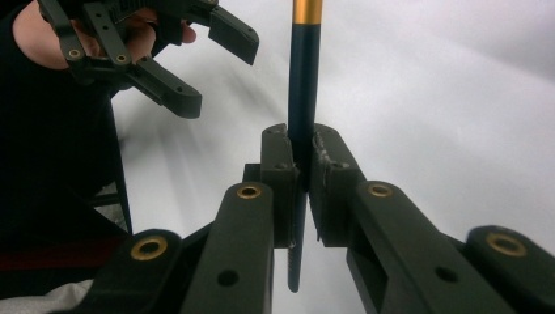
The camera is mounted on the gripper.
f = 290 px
Prompt: depth of the surface at <331, 131>
Measure in centimeters. Roughly is fine. Say it as you would aloud.
Response: Eleven centimetres.

Prompt: Distance of the surface at <181, 85> from camera < 39 centimetres?
Response: Yes.

Prompt: 4.3 centimetres — is the surface at <363, 211> closer than that to the camera?
Response: No.

Prompt: Estimate the distance between the camera and the surface at <358, 87>. Measure in centimeters. Roughly is fine. Say it as you would aloud.
Response: Twenty-one centimetres.

